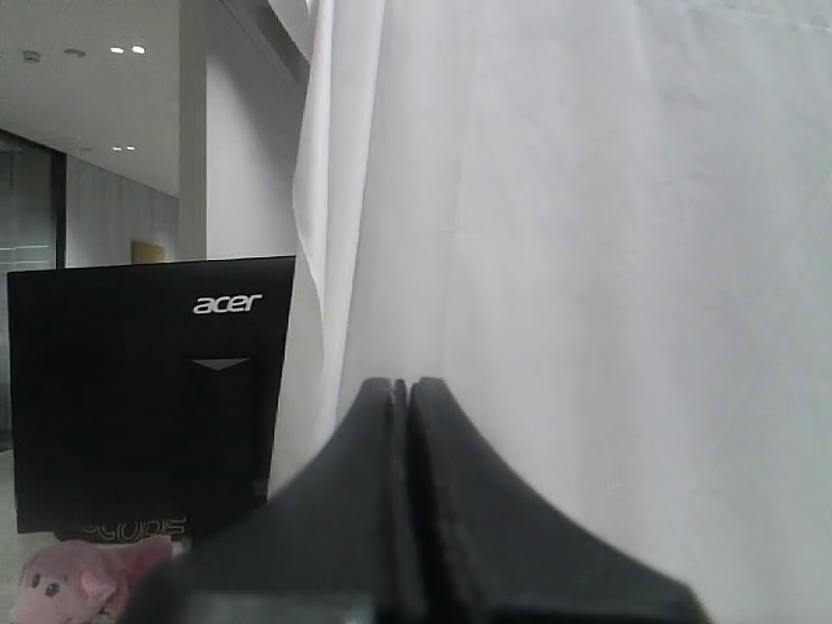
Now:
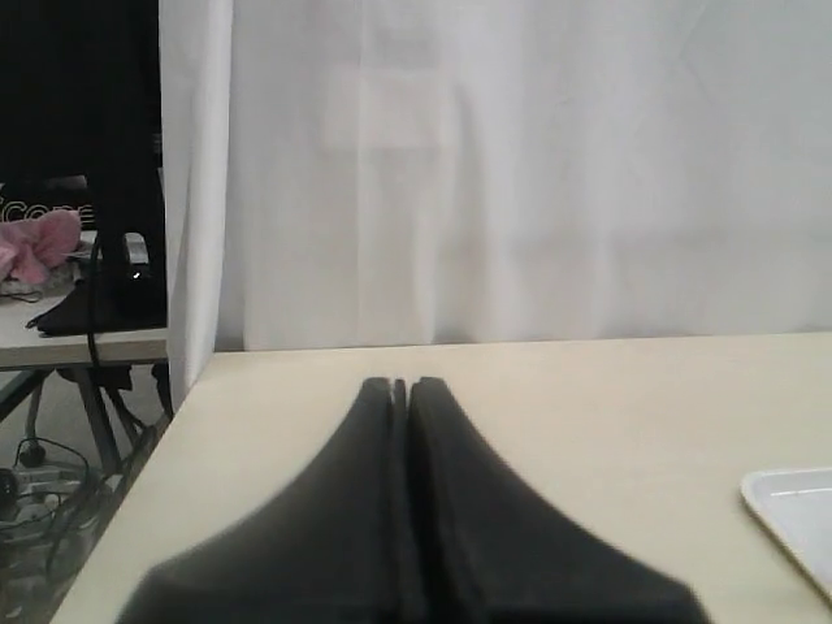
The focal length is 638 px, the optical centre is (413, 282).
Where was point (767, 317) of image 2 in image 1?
out of view
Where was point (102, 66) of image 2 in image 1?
[220, 428]
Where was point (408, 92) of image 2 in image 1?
hidden
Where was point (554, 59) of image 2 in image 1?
[601, 446]
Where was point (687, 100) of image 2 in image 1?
[726, 487]
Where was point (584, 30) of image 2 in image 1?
[625, 424]
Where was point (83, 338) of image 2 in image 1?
out of view
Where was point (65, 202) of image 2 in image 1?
[157, 512]
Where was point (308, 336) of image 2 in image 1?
out of view
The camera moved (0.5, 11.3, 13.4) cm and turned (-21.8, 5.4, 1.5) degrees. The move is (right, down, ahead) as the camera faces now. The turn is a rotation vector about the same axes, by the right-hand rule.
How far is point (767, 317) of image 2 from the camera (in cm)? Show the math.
Same point in image 1: out of view, so can't triangulate
Depth ~ 73.9 cm
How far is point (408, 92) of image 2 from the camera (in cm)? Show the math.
Same point in image 1: hidden, so can't triangulate
Depth ~ 63.3 cm
